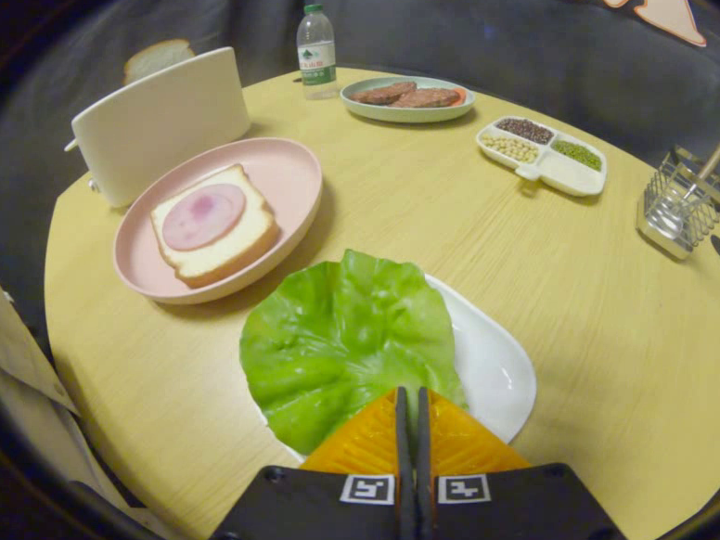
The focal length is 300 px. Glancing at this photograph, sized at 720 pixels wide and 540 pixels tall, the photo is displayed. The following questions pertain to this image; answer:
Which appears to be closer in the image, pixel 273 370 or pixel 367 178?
pixel 273 370

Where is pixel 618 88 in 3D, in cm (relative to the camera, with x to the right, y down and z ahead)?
(45.3, -40.7, 30.3)

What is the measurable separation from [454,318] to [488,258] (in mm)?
72

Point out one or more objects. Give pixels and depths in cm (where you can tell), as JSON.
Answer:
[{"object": "wire rack", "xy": [681, 207]}, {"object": "round wooden bench", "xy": [605, 318], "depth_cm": 17.7}, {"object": "pink plate", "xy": [280, 174], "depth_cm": 28.9}, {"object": "water bottle", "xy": [316, 51]}, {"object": "white toaster", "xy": [160, 123]}, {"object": "leafy greens", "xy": [345, 337], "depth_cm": 16.2}]

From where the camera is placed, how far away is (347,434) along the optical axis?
0.328 feet

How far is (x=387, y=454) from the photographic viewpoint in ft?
0.28

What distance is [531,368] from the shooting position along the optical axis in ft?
0.52

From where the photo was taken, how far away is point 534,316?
0.19 metres

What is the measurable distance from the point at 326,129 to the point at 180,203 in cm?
23.0

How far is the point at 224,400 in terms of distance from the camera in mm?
172

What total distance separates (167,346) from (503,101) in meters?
0.64

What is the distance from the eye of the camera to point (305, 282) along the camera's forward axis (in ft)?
0.56

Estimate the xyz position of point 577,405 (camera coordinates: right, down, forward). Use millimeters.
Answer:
(140, 107, 144)

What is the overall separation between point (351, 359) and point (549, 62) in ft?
2.24

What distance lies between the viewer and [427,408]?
0.11 m

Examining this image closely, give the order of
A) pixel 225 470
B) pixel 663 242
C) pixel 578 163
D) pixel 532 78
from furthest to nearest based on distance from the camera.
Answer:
1. pixel 532 78
2. pixel 578 163
3. pixel 663 242
4. pixel 225 470

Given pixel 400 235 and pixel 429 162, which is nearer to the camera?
pixel 400 235

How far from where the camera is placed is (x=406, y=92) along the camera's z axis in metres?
0.40
